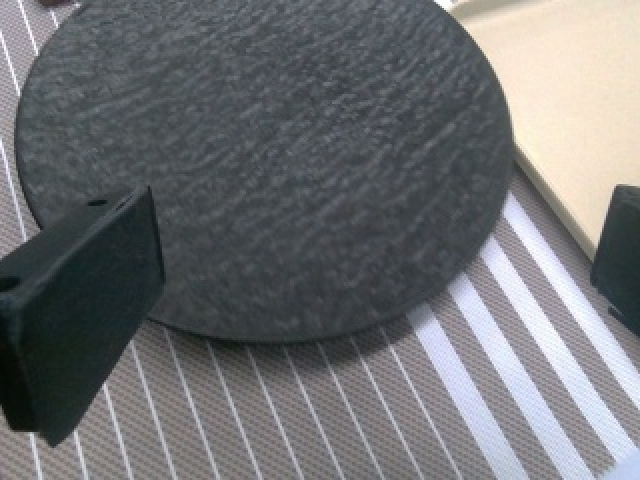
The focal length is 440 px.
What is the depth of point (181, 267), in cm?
16.4
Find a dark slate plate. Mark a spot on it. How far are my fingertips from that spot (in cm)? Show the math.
Where the fingertips would meet: at (369, 221), depth: about 10.8 cm
Dark slate plate: at (305, 115), depth: about 20.6 cm
Forward = object depth - fingertip depth = 20.6 - 10.8 = 9.8 cm
Right of the fingertips: about -2.6 cm
Down from the fingertips: about -5.5 cm
Distance = sqrt(forward^2 + right^2 + down^2) = sqrt(9.8^2 + (-2.6)^2 + (-5.5)^2) = 11.5 cm
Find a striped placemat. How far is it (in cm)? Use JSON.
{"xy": [505, 385], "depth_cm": 17.5}
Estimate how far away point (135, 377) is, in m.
0.159
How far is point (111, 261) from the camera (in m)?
0.071
